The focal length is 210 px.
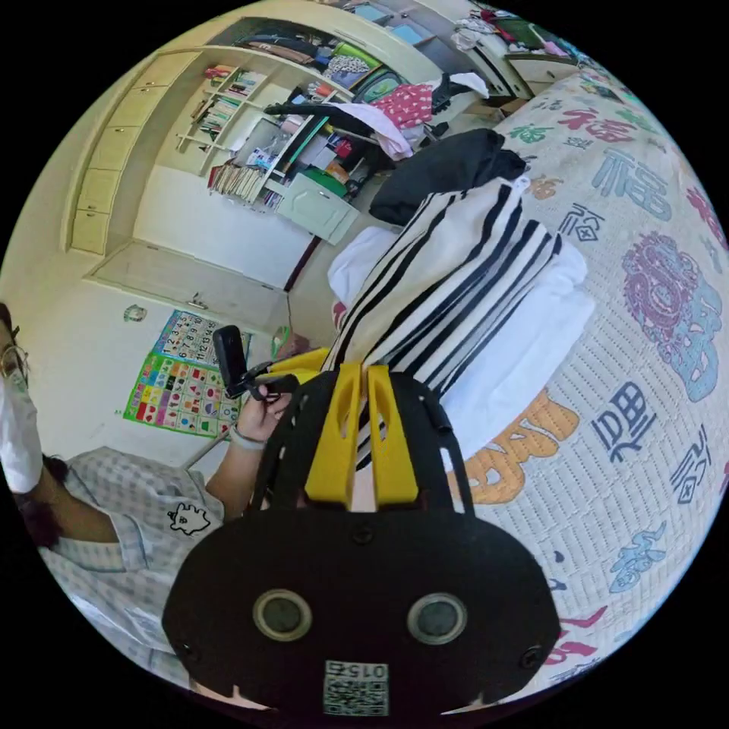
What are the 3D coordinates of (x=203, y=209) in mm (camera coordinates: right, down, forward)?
(-1568, -1562, 1345)

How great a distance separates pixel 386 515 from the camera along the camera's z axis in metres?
0.05

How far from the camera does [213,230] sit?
1.55 meters

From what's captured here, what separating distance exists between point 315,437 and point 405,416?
1.42 inches

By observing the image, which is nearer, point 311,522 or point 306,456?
point 311,522

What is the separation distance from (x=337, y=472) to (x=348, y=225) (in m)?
2.00

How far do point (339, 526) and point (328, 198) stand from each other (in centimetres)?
195.2

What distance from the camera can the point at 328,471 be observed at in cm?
6.5

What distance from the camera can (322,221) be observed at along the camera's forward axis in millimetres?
1503

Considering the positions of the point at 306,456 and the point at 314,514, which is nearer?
the point at 314,514

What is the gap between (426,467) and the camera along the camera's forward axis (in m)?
0.07

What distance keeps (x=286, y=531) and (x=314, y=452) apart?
30 millimetres

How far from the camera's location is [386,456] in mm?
70

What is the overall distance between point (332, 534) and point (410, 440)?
4.3cm

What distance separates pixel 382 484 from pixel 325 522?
0.86 inches

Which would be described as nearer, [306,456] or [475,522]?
[475,522]

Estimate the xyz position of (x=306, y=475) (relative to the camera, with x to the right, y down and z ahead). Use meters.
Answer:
(-0.020, 0.034, 0.064)

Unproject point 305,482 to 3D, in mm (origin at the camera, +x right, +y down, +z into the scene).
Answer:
(-19, 36, 62)

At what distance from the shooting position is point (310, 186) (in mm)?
1256

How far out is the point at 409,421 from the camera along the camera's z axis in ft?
0.27

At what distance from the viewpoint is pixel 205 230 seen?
1.51 m
